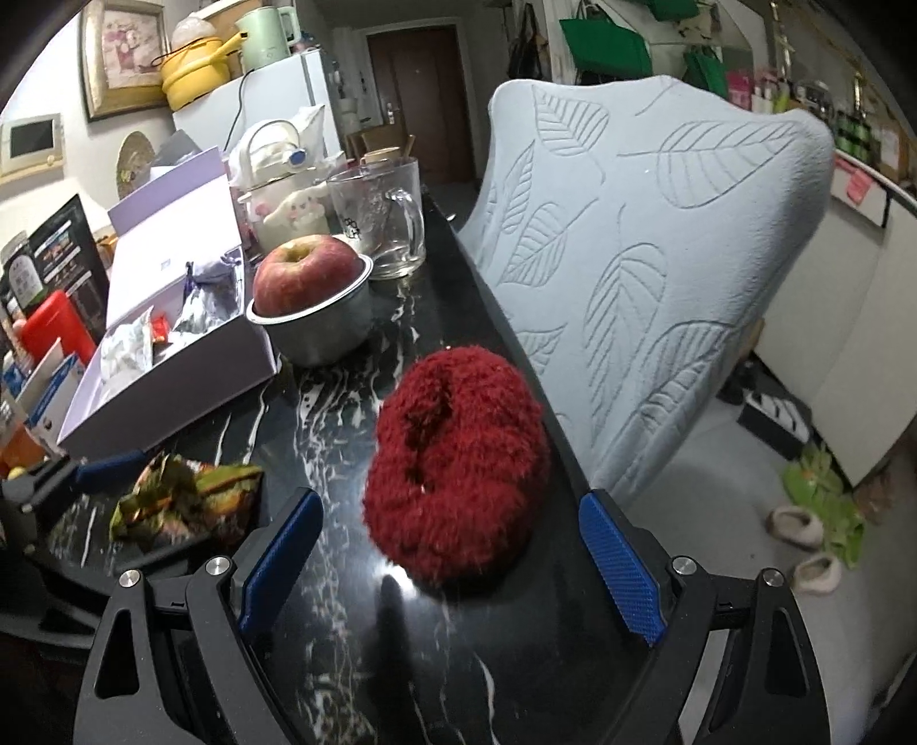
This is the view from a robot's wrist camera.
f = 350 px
### Compute the position of the fluffy red scrunchie relative to the camera in centimeters. Axis convention: x right, y down, z forward.
(0.2, 2.8, 12.3)

